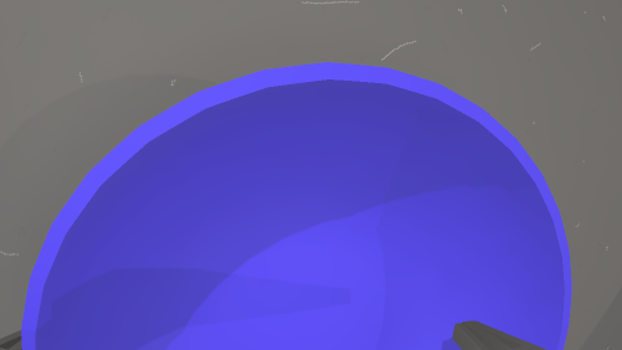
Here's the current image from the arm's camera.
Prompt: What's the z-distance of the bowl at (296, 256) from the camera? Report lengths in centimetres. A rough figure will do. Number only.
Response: 10

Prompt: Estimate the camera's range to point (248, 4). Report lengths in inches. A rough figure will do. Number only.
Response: 4

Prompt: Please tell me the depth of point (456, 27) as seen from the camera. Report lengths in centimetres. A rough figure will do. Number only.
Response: 12

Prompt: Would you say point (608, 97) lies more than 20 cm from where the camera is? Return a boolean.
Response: false

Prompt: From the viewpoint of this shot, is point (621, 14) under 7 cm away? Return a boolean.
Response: false

